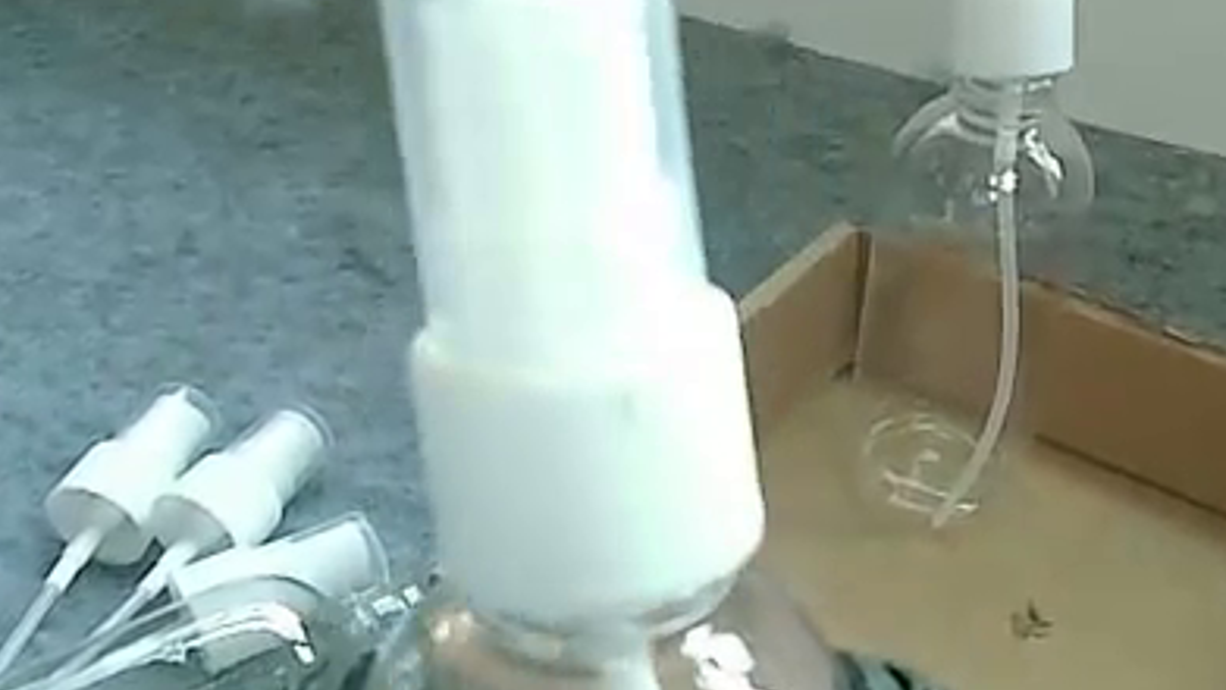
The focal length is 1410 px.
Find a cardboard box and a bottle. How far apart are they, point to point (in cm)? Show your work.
Cardboard box: at (1205, 597), depth ≈ 30.3 cm
Bottle: at (989, 170), depth ≈ 27.0 cm
Offset in the image plane ≈ 10.1 cm
Depth offset = 30.3 - 27.0 = 3.3 cm
Total distance = √(offset in the image plane² + depth offset²) = √(10.1² + 3.3²) = 10.6 cm
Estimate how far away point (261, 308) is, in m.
0.379
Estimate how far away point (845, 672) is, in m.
0.115
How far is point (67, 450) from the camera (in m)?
0.335
